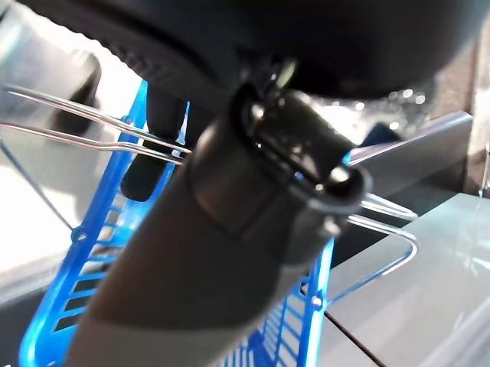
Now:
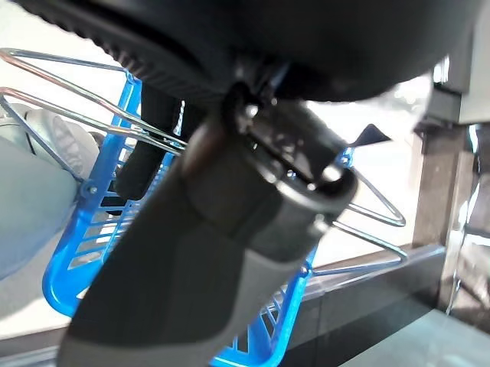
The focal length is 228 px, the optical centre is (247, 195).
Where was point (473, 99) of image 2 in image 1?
out of view
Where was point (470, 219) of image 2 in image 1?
out of view
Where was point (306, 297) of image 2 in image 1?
hidden
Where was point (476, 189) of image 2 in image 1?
out of view
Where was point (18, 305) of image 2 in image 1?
out of view
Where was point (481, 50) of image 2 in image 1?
out of view
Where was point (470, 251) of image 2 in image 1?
out of view
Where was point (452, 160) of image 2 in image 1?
out of view
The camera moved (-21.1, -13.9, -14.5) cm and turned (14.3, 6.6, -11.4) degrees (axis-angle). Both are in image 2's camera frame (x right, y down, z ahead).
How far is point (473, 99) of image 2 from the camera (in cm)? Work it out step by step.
Same point in image 1: out of view, so can't triangulate
Estimated depth ≈ 87.0 cm
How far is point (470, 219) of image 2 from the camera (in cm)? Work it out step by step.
Same point in image 1: out of view, so can't triangulate
Estimated depth ≈ 106.9 cm
